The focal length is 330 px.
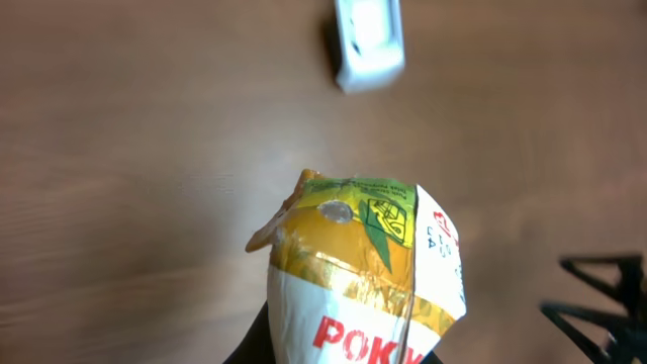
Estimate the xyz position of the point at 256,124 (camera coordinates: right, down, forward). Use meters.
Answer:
(-0.093, -0.079, 0.447)

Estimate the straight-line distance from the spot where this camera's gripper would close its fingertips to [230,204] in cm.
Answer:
35.2

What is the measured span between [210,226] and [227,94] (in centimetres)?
17.6

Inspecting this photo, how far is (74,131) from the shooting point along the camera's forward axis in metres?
0.38

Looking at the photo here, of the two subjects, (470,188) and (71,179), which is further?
(470,188)

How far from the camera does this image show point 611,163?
0.67 meters

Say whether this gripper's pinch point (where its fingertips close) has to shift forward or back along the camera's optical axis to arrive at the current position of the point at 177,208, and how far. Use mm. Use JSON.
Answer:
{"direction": "forward", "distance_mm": 310}

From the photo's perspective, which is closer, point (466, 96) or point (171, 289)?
point (171, 289)

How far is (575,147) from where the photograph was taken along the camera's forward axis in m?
0.64

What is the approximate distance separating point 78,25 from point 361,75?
0.36m

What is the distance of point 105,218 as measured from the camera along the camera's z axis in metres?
0.38

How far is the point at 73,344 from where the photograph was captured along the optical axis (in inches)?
14.11

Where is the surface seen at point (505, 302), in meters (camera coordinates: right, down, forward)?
(0.305, 0.201, 0.547)

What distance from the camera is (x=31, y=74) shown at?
0.37 metres

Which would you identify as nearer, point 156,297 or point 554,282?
point 156,297

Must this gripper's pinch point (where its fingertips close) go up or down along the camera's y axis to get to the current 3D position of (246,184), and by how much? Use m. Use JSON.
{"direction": "up", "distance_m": 0.032}

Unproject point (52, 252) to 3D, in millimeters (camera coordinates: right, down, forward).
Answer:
(-303, 77, 361)

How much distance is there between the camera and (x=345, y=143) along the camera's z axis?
0.48 meters

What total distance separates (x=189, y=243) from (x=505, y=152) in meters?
0.54

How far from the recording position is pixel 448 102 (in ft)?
1.81

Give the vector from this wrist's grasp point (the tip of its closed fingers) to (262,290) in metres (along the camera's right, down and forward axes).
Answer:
(-0.080, 0.106, 0.332)

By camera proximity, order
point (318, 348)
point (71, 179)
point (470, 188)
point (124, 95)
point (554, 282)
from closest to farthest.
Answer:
point (318, 348) < point (71, 179) < point (124, 95) < point (470, 188) < point (554, 282)

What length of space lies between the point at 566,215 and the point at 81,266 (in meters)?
0.77

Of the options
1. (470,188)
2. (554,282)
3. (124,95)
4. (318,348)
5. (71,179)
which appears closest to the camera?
(318,348)

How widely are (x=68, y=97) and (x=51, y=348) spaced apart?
0.921ft

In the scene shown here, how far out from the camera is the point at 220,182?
42.5cm

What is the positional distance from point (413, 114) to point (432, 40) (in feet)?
0.46
